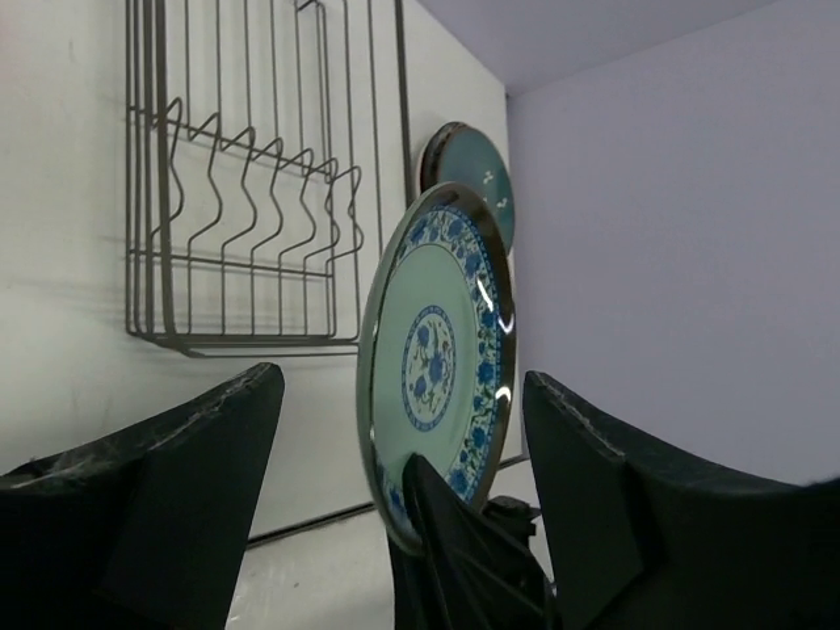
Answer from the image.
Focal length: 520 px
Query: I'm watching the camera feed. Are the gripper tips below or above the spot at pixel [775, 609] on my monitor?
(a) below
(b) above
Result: (b)
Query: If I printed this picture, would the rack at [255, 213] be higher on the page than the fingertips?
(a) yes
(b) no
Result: (a)
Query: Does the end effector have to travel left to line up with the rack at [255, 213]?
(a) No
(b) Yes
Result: (b)
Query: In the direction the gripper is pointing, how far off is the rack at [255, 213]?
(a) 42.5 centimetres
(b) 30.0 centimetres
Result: (b)
